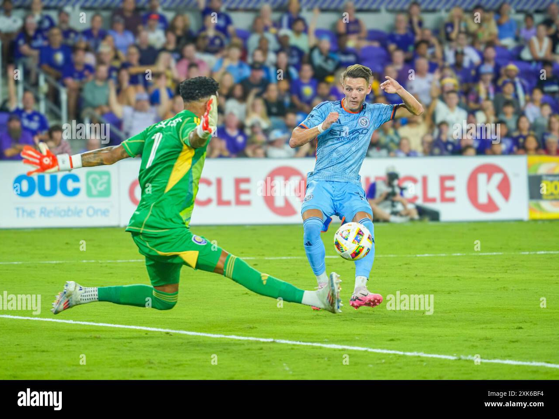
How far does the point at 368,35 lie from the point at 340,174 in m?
15.6

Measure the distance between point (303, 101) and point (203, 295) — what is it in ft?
40.0

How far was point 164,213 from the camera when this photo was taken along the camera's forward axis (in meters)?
7.34

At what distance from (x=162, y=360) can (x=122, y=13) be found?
54.5 feet

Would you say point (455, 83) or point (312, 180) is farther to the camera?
point (455, 83)

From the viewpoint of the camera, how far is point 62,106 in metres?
20.3

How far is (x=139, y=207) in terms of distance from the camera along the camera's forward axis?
24.5 feet

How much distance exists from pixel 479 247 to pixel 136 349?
8.76 metres

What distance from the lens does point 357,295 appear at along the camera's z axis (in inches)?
340

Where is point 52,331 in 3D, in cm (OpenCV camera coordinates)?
(-200, 108, 811)

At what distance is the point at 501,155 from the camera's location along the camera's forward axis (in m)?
19.4

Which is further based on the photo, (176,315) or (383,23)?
(383,23)

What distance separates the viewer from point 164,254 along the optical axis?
7345 mm

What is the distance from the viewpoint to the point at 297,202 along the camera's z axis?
738 inches

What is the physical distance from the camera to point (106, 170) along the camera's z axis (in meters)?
18.1

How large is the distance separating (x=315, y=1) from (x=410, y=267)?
13.8 m

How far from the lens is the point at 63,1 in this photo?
75.7 ft

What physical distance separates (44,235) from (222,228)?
11.3 ft

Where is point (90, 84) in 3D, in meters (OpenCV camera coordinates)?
(-4.22, -2.80, 20.60)

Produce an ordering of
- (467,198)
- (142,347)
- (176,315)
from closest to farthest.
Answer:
(142,347) < (176,315) < (467,198)

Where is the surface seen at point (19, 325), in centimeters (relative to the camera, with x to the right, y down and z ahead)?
(-238, 106, 845)

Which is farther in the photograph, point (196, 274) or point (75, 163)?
point (196, 274)

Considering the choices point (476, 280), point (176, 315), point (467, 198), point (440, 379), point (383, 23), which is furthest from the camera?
point (383, 23)
